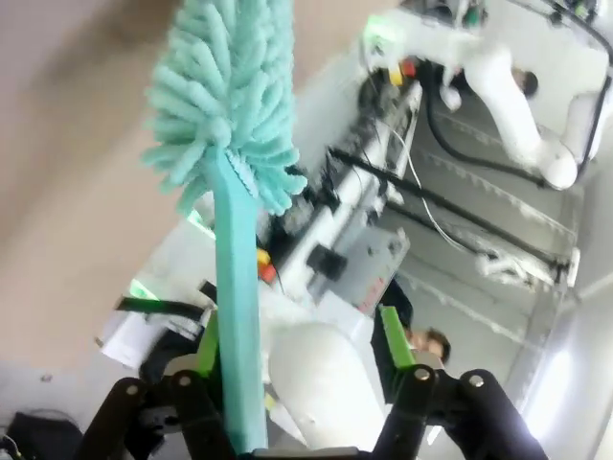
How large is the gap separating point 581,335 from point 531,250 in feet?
7.668

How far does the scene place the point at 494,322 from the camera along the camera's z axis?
2574 mm

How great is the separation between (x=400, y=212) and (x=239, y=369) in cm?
161.2

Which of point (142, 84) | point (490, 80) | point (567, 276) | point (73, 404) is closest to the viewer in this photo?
point (142, 84)

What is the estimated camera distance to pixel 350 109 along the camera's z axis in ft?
3.337

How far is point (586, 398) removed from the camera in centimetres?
157.1

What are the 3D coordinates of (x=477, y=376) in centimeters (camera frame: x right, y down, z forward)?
(5.7, 4.8, 10.1)

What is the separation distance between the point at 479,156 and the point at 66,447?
3.997 metres

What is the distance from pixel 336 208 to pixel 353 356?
0.612 meters

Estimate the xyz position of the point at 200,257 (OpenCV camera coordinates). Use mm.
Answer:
(-164, 34, 509)

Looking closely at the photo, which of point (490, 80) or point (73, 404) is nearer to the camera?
point (490, 80)

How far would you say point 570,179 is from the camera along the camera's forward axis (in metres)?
0.735

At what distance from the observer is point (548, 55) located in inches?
102.27

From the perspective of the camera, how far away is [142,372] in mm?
1068

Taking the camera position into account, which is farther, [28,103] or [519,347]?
[519,347]

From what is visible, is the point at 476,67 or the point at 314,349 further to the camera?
the point at 476,67

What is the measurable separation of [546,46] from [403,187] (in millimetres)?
3371

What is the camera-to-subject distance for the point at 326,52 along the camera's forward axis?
1.538ft

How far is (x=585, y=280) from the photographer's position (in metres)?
2.332

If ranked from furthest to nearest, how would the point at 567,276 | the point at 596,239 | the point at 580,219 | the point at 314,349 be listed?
the point at 580,219, the point at 596,239, the point at 567,276, the point at 314,349

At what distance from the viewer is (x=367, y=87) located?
1.009 m

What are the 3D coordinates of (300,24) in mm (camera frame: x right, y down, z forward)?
(-10, -263, 379)

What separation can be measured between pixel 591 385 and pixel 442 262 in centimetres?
164.3
